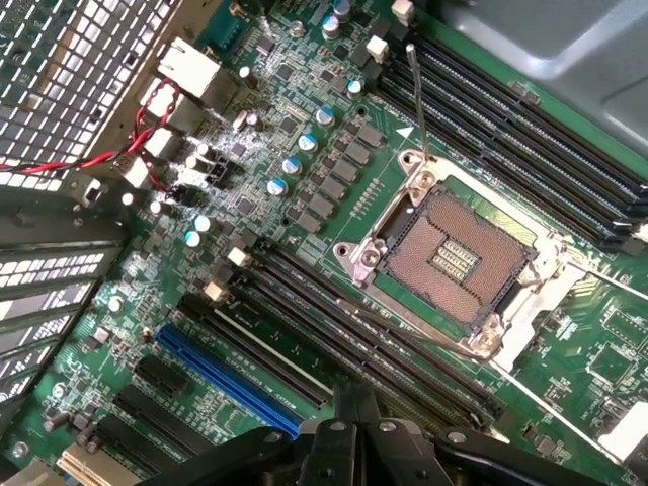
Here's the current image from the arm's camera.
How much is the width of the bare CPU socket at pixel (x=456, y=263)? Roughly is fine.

6 centimetres

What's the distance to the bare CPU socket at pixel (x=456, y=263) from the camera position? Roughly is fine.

20 centimetres

